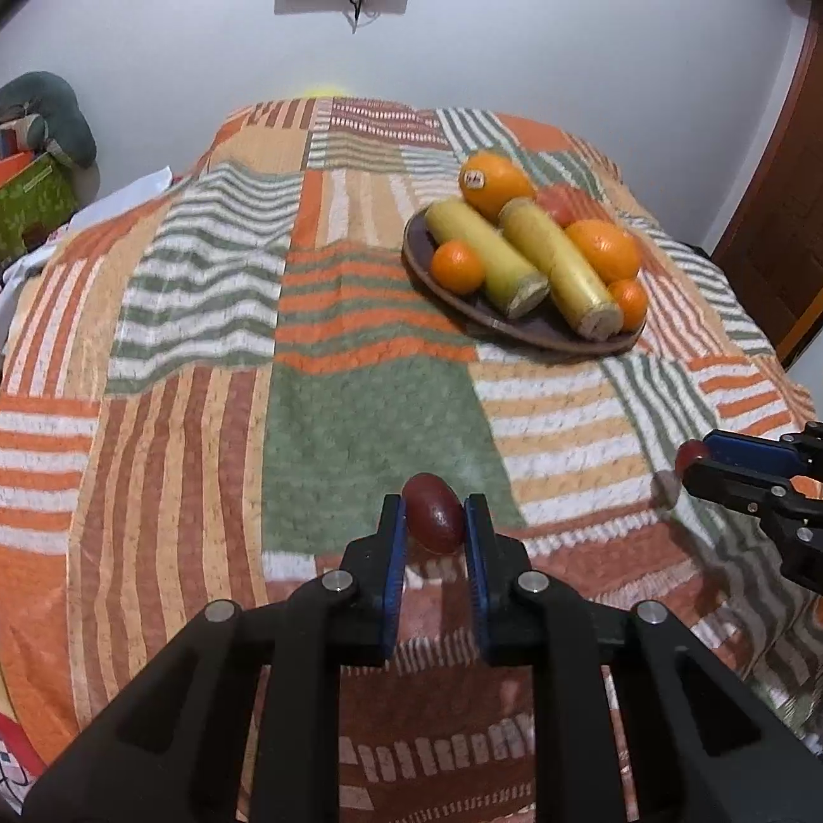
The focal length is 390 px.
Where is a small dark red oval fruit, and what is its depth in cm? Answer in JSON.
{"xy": [433, 515], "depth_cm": 11.9}
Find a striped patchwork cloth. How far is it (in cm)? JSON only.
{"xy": [342, 405], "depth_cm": 18.7}
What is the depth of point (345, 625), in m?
0.07
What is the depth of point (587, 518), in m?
0.17
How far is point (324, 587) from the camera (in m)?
0.08
